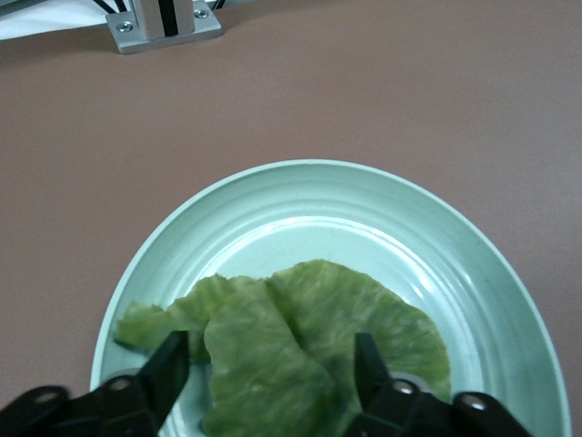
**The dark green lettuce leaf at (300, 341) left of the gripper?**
No.

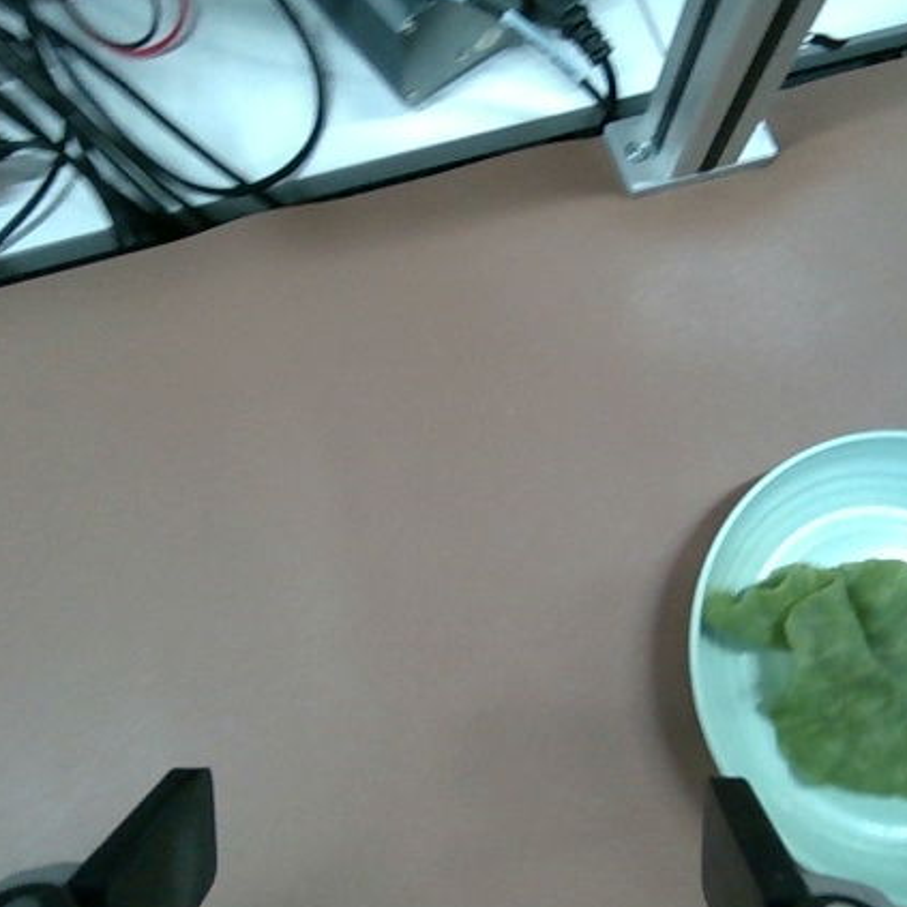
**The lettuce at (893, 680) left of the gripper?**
No.

